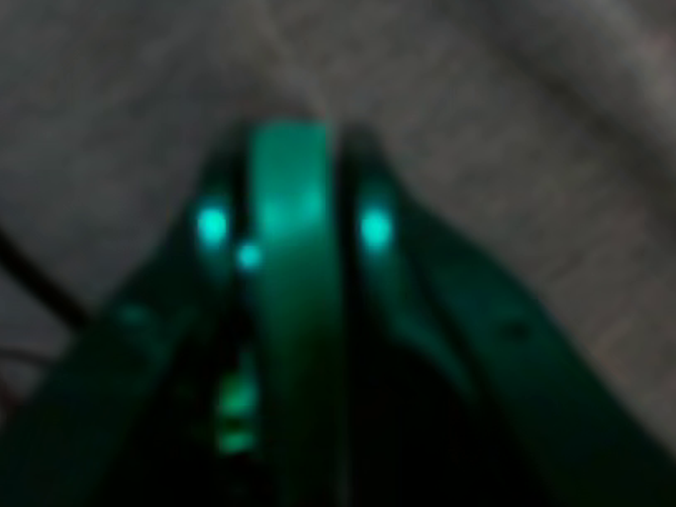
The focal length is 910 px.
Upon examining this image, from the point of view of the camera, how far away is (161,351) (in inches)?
3.19

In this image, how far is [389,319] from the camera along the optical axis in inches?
3.48

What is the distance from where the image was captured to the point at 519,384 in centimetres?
7.4

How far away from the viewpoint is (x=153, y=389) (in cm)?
7.7
